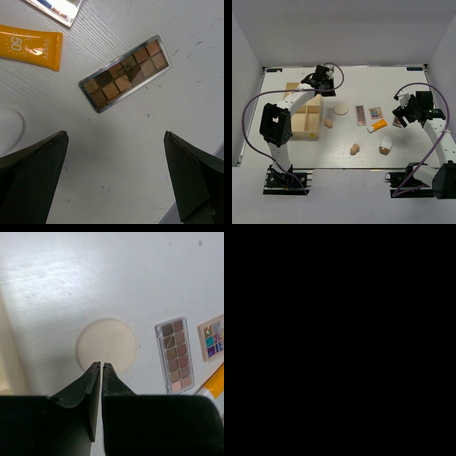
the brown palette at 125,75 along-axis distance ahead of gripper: 0.125 m
